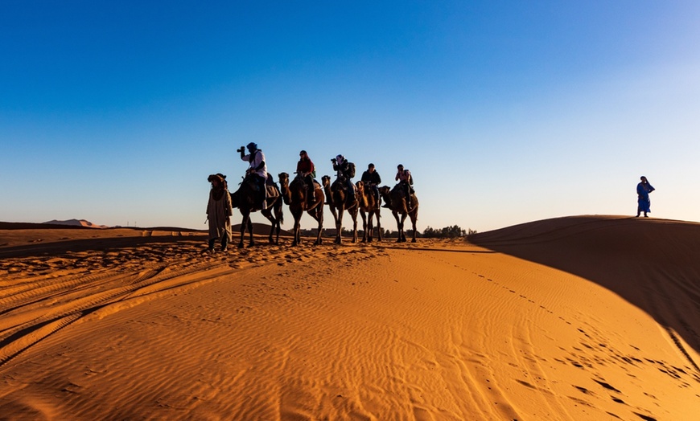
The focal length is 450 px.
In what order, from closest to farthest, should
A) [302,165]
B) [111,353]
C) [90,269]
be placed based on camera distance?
[111,353] < [90,269] < [302,165]

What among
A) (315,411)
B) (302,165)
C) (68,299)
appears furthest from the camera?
(302,165)

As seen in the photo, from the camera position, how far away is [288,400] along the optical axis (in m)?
3.57

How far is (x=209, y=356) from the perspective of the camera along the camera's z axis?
14.1 feet

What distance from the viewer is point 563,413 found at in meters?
4.25

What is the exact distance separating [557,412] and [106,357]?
4.24 meters

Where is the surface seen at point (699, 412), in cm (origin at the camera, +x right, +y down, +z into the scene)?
(423, 245, 542)

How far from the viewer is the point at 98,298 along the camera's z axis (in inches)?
265

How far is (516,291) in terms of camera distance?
10.5m

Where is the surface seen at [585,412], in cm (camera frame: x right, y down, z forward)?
(230, 198, 437)

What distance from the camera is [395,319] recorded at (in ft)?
21.2

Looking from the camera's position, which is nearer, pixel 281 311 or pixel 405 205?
pixel 281 311

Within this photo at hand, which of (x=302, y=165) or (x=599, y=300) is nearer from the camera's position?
(x=599, y=300)

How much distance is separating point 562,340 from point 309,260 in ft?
20.5

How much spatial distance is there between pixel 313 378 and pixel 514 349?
10.4 ft

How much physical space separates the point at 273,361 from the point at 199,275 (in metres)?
4.93

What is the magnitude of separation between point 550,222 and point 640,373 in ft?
78.1

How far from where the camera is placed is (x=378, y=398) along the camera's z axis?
3809mm

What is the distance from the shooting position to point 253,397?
3.56 m

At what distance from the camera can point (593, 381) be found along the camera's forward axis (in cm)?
543

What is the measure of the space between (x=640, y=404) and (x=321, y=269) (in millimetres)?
6401

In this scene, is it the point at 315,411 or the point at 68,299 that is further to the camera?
the point at 68,299

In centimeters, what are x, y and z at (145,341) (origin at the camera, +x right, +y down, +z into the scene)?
(-210, 135, 459)
